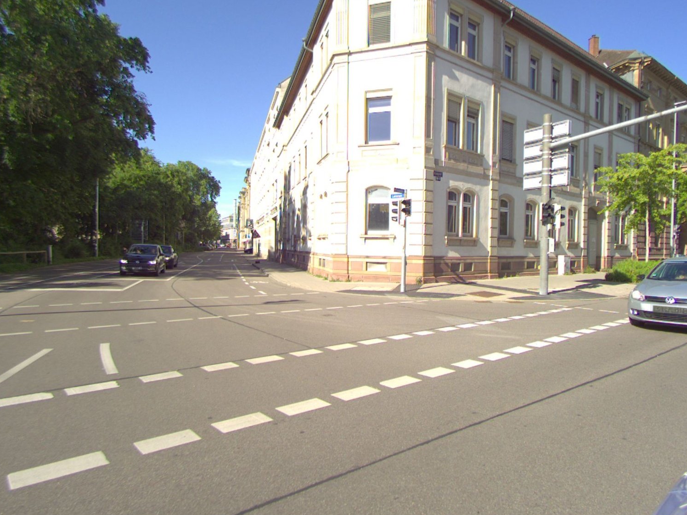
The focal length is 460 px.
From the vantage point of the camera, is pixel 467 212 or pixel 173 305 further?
pixel 467 212

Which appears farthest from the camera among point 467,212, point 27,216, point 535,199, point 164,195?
point 164,195

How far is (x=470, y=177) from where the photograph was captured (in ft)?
65.5

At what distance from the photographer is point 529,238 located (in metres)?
23.7

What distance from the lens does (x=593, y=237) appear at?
2956cm

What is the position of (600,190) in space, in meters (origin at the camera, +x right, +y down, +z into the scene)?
(16.00, -4.04, 28.71)

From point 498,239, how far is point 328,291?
973 centimetres

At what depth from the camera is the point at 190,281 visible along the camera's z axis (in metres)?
18.4

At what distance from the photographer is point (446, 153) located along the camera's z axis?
18794 millimetres

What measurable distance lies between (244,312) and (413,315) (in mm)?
3808

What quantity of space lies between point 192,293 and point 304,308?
15.5ft

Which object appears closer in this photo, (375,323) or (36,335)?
(36,335)

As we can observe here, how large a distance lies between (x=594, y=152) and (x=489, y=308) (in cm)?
2148

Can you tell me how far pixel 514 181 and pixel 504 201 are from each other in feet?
3.33

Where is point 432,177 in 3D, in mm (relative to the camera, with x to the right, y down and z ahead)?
(3552, -3054, 18225)

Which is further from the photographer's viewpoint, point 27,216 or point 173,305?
point 27,216

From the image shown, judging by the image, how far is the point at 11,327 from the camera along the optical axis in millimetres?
7847

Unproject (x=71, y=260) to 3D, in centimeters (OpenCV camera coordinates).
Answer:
(-1819, 18, 3010)

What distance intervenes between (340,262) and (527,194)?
10824mm

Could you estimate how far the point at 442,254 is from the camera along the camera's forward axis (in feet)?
61.9

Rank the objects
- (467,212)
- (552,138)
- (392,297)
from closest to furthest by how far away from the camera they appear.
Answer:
(392,297) → (552,138) → (467,212)

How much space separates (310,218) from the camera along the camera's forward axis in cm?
2657

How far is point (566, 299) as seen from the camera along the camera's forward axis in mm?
14720
